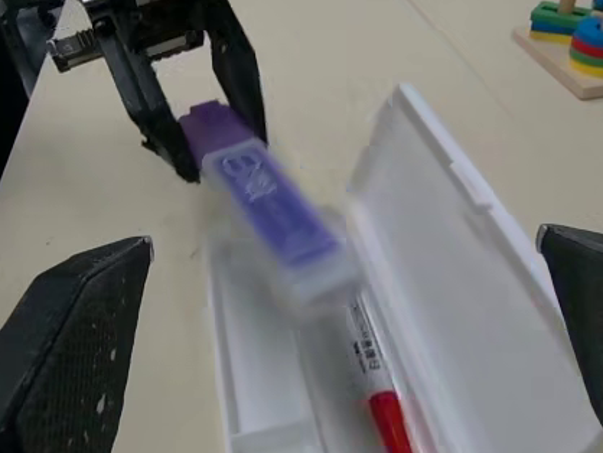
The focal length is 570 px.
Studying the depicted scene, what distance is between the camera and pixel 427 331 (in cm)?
27.2

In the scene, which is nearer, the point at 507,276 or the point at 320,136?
the point at 507,276

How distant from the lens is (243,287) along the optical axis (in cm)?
31.7

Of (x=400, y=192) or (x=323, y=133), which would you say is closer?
(x=400, y=192)

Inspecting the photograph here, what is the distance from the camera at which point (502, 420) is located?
22.0cm

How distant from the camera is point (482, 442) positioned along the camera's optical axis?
233 mm

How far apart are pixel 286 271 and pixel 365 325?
0.120 m

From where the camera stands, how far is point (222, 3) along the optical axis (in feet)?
0.777

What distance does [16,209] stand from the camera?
0.386m

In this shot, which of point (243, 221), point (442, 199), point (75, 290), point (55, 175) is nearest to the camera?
point (75, 290)

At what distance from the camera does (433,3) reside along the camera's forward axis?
2.009 ft

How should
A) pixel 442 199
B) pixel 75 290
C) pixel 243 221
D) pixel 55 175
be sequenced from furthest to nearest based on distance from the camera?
pixel 55 175
pixel 442 199
pixel 243 221
pixel 75 290

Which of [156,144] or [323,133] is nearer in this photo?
[156,144]

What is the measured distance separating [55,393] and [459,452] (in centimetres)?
21.3

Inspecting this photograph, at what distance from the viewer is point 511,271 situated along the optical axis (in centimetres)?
21.5

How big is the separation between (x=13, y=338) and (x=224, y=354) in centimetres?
22.4

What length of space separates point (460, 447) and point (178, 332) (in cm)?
14.9

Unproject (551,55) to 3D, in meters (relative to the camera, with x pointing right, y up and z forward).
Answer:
(0.222, 0.152, 0.496)

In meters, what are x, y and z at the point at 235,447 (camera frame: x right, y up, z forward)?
(-0.029, -0.097, 0.253)

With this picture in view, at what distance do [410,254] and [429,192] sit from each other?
3.5 centimetres

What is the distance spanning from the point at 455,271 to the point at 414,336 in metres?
0.046

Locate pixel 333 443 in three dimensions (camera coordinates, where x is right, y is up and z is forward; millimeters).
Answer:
(14, -95, 255)

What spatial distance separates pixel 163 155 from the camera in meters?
0.222
